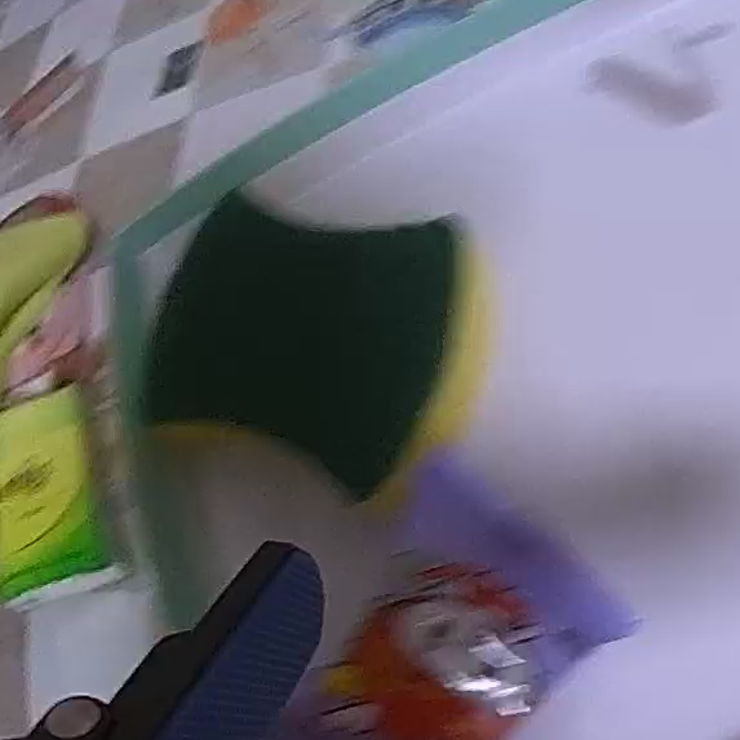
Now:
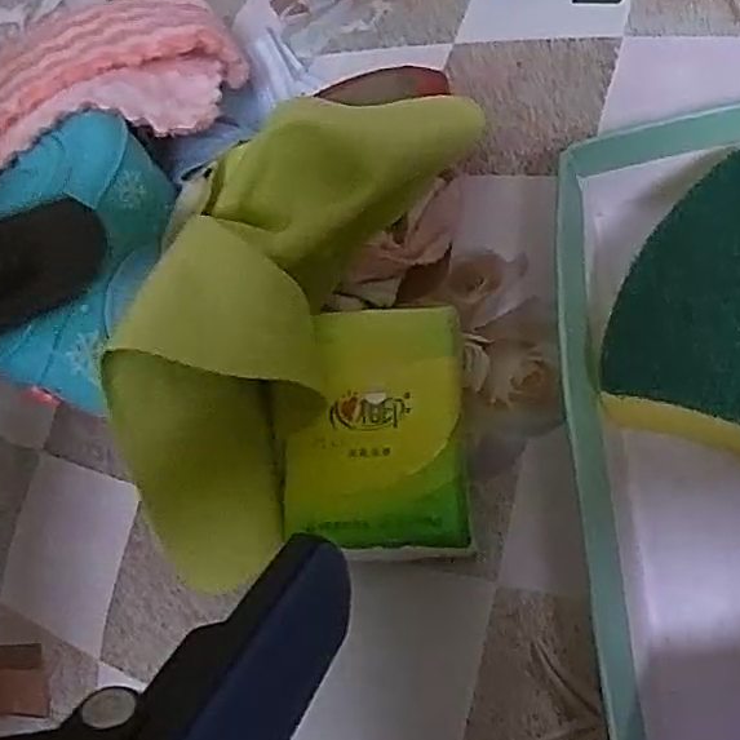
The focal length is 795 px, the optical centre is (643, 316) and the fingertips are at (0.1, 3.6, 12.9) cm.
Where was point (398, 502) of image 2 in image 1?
[54, 546]
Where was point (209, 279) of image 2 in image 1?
out of view
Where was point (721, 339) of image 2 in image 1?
[215, 362]
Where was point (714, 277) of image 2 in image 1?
[205, 314]
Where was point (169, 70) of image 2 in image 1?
out of view
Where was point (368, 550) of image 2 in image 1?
[41, 589]
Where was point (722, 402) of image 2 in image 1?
[224, 411]
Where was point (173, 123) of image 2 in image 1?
out of view
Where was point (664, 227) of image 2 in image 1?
[173, 285]
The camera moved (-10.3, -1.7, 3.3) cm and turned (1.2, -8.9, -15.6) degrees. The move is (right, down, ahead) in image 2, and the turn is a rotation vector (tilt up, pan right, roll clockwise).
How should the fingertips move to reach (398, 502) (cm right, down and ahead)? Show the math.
Match in image 1: (54, 546)
Lens distortion: too large to triangulate
Depth ≈ 17.7 cm
Right of the camera ≈ -5.8 cm
Down from the camera ≈ 4.4 cm
From the fingertips = (right, down, depth) − fingertips = (-5.8, 4.4, 17.7) − (0.1, 3.6, 12.9) = (-5.9, 0.8, 4.8) cm
Is that point where the fingertips would close? no
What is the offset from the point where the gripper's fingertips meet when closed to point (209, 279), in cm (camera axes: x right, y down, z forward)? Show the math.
Match in image 1: out of view, so can't triangulate
Depth ≈ 16.1 cm
Right of the camera ≈ -9.8 cm
Down from the camera ≈ -0.8 cm
From the fingertips = (right, down, depth) − fingertips = (-9.8, -0.8, 16.1) − (0.1, 3.6, 12.9) = (-9.9, -4.4, 3.2) cm
Is that point where the fingertips would close? no
